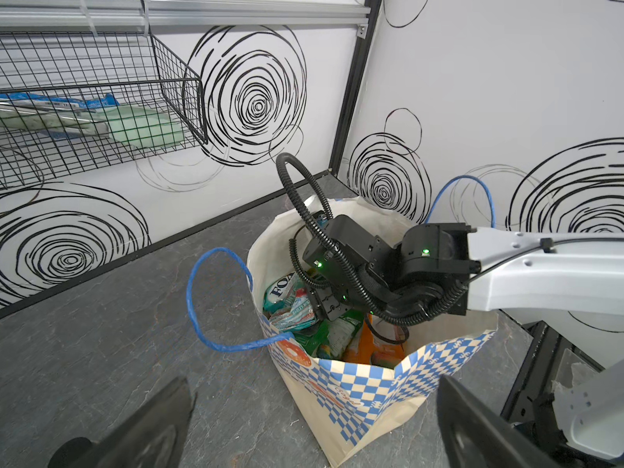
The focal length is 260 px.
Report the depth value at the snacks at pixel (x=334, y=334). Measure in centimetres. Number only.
41.8
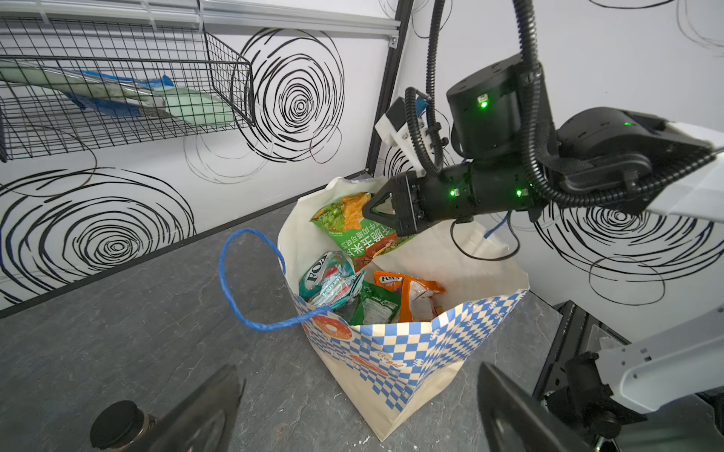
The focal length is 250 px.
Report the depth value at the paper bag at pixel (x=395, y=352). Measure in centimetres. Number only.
24.3
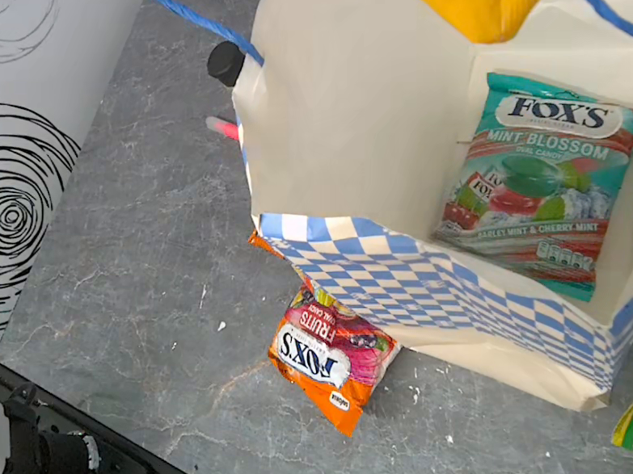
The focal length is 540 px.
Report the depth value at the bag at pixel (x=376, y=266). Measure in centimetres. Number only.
26.0
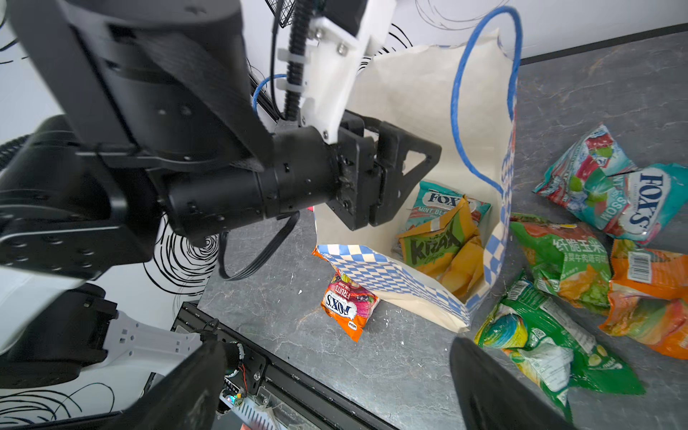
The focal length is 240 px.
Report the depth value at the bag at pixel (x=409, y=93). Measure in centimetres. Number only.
36.3
